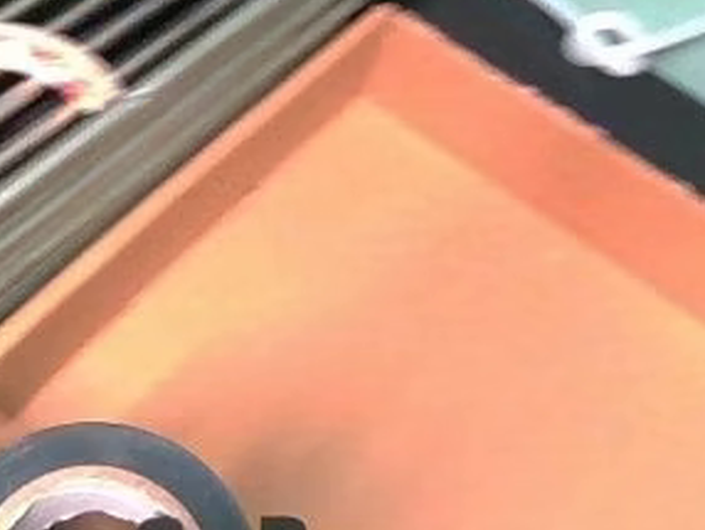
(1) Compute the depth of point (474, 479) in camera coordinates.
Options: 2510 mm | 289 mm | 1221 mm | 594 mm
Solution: 289 mm
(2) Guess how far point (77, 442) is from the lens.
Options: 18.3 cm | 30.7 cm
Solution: 18.3 cm
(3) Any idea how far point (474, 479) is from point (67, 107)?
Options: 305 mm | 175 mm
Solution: 175 mm
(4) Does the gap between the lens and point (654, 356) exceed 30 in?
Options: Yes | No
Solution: No
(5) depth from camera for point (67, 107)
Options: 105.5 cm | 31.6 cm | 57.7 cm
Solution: 31.6 cm
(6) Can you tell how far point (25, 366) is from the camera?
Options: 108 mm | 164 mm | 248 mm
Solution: 248 mm
